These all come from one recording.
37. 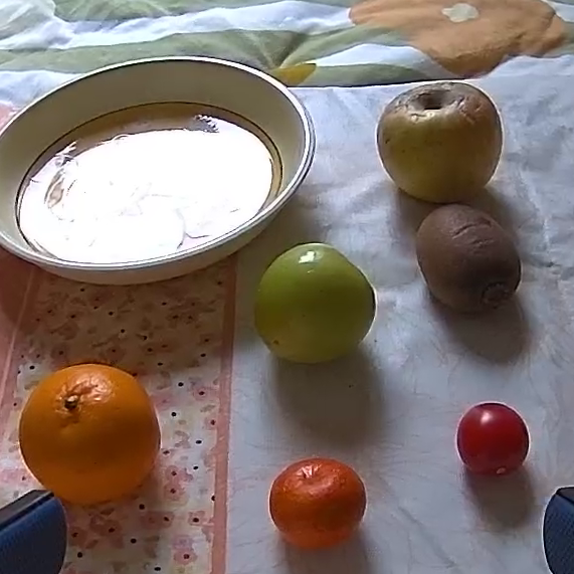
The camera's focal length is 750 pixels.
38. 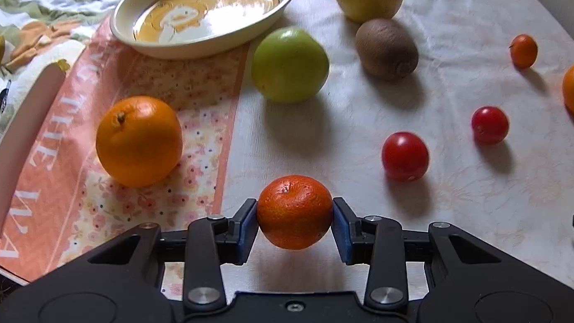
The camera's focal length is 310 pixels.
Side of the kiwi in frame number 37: right.
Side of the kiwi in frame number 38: right.
